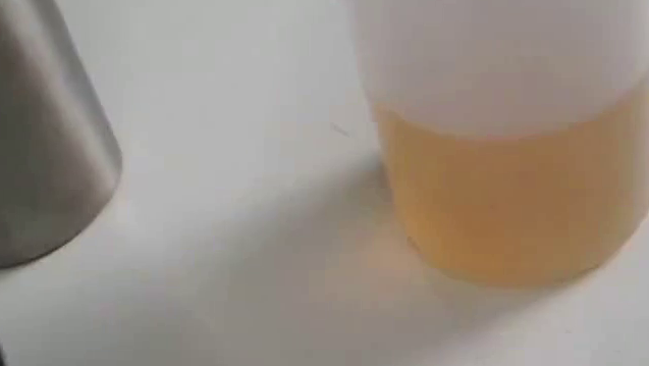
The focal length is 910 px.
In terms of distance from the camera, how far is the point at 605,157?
183 millimetres

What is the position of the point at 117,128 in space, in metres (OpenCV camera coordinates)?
(-0.064, -0.017, 0.290)

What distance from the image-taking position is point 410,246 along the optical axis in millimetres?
237

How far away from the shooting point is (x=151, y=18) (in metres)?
0.329

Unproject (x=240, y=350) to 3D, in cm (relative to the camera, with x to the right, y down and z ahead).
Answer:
(-2.0, 4.1, 22.4)

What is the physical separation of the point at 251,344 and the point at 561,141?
9.4 cm

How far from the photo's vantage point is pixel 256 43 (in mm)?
309

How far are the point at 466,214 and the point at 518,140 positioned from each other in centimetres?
3.0

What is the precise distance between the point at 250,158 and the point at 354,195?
0.037 metres

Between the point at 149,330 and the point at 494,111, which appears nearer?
the point at 494,111

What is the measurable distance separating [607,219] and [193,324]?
0.105 meters

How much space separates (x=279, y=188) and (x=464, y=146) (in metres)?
0.090

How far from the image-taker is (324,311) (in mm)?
227

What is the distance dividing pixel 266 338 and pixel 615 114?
0.101 m

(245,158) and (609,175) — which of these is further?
(245,158)

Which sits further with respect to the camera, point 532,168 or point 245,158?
point 245,158

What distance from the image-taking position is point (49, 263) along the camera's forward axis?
0.837 feet

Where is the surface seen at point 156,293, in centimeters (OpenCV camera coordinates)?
(-4.4, 2.9, 24.2)

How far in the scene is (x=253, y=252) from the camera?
245 mm

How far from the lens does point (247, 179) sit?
26.4cm

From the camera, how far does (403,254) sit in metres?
0.235
